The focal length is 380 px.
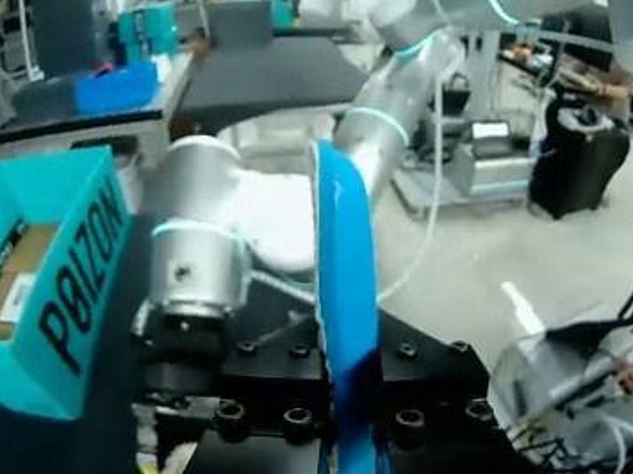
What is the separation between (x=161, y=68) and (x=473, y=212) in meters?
1.771

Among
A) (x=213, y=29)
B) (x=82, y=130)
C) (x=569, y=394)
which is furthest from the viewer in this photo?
(x=213, y=29)

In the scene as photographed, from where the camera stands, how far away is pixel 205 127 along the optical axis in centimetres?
120.9

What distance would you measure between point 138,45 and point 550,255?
236.6cm

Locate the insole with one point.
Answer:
(346, 277)

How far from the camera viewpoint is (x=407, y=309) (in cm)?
143.5

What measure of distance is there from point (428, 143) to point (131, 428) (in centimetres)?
222.2

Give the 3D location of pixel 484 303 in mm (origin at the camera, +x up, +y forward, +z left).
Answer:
(-299, 1454, -688)

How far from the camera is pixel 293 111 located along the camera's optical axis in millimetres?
1208

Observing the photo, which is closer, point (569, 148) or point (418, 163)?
point (569, 148)

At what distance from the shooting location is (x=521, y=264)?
1.631 meters

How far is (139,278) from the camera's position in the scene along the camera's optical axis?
1.782 ft

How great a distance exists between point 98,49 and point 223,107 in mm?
830

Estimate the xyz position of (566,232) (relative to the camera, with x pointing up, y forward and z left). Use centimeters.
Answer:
(-2.4, 181.8, -141.2)

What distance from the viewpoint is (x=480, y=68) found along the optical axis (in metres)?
1.775

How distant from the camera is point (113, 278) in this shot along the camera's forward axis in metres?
0.538

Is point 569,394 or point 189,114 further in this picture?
point 189,114

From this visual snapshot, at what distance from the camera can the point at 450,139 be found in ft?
6.143
